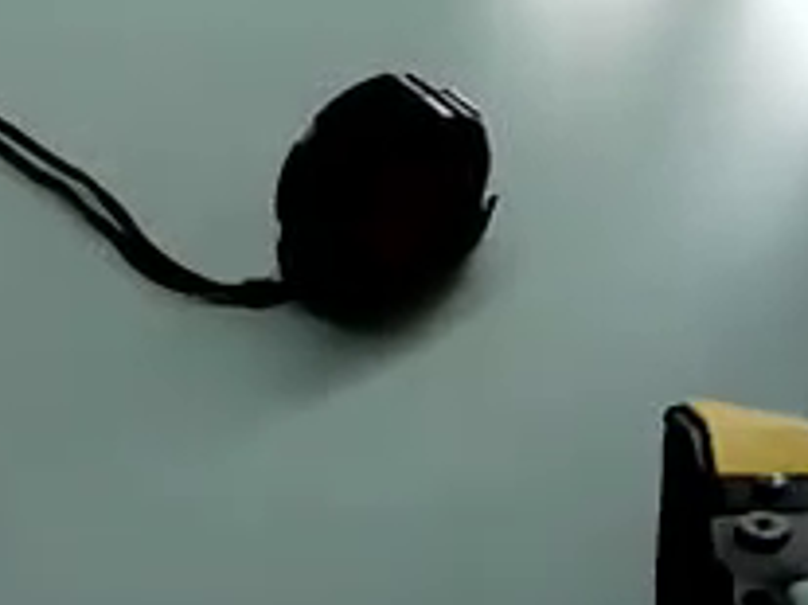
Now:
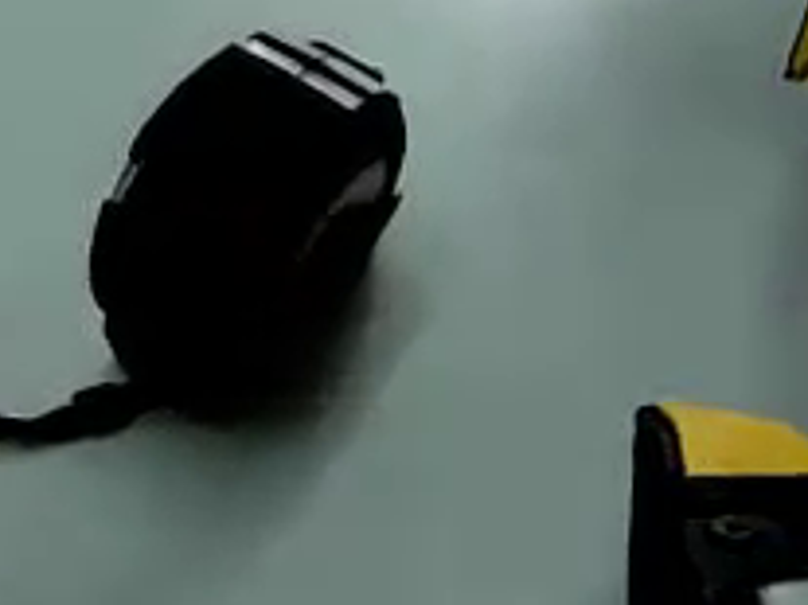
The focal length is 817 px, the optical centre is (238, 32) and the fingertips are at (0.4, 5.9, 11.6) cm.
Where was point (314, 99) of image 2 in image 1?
[427, 110]
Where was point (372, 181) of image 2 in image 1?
[469, 178]
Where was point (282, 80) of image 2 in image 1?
[412, 97]
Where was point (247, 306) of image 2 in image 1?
[374, 230]
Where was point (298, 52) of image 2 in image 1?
[428, 87]
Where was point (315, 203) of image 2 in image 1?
[430, 172]
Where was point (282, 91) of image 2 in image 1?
[411, 104]
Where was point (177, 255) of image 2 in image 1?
[340, 191]
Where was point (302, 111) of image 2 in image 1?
[421, 116]
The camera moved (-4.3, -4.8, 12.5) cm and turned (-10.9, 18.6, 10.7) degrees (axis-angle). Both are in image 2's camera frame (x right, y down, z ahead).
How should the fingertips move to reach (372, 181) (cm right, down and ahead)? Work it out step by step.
Match in image 1: (469, 178)
Lens distortion: small
Without the rotation = (469, 178) rotated by (10.9, -18.6, -10.7) degrees = (205, -1)
Shift in y = -1 − 181 = -182 px
Pixels from centre = -1 − 32 = -33 px
Depth = (focal length × move down − pixels from centre × move ahead) / shift = (817 × (-4.8) − (-33) × 12.5) / (-182) = (-3921.6 − (-412.5)) / (-182) = -3509.1 / (-182) = 19.3 cm
Right of the camera ≈ 3.3 cm
Down from the camera ≈ 3.6 cm
Offset = (right, down, depth) − fingertips = (3.3, 3.6, 19.3) − (0.4, 5.9, 11.6) = (2.9, -2.3, 7.7) cm
Between the fingers? no
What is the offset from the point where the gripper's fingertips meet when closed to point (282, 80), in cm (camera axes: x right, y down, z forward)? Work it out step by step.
Match in image 1: (412, 97)
Lens distortion: small
Without the rotation = (412, 97) rotated by (10.9, -18.6, -10.7) degrees = (139, -68)
Shift in y = -68 − 80 = -148 px
Pixels from centre = -68 − 32 = -100 px
Depth = (focal length × move down − pixels from centre × move ahead) / shift = (817 × (-4.8) − (-100) × 12.5) / (-148) = (-3921.6 − (-1250)) / (-148) = -2671.6 / (-148) = 18.1 cm
Right of the camera = (x − centre x) × depth / focal length = (282 − 238) × 18.1 / 817 = 1.0 cm
Down from the camera = (y − centre y) × depth / focal length = (80 − 32) × 18.1 / 817 = 1.1 cm
Offset = (right, down, depth) − fingertips = (1.0, 1.1, 18.1) − (0.4, 5.9, 11.6) = (0.6, -4.8, 6.5) cm
Between the fingers? no
